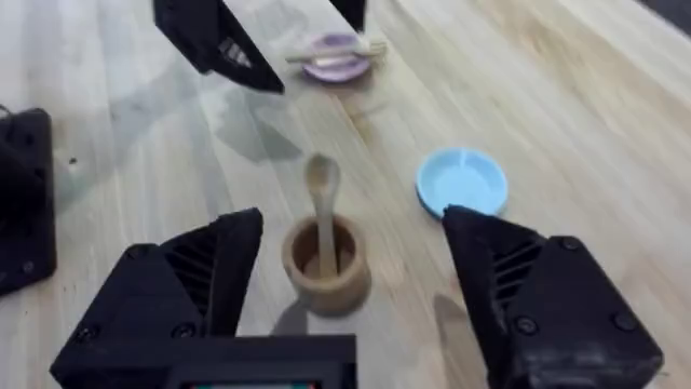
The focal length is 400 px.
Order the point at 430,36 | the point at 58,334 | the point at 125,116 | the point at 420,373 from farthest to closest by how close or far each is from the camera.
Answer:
the point at 430,36, the point at 125,116, the point at 58,334, the point at 420,373

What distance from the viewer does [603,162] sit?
0.369m

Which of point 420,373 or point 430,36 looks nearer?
point 420,373

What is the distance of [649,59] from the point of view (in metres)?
0.443

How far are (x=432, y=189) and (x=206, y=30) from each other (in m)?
0.220

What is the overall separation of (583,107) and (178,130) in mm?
417

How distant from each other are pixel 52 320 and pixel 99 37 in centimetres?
35.2

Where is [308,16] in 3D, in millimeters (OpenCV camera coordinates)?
(-53, -218, 500)

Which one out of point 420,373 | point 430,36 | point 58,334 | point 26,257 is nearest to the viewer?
point 420,373

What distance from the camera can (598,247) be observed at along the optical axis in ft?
1.062

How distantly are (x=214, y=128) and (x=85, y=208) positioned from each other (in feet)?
0.448

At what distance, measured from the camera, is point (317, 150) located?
1.262ft

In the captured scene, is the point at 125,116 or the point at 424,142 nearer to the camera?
the point at 424,142

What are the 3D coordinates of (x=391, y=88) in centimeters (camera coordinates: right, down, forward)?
(4.5, -10.9, 42.9)

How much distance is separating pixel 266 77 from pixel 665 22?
496 mm

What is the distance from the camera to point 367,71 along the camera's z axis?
1.455 feet

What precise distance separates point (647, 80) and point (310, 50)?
369mm

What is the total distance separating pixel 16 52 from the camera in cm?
47.7

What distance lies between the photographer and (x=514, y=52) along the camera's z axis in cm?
45.5

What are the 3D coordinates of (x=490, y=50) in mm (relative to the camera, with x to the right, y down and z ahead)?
(163, -161, 457)

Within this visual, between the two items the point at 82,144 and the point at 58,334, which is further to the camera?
the point at 82,144

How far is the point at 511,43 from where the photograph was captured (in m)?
0.464

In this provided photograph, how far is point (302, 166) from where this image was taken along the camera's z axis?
14.77 inches
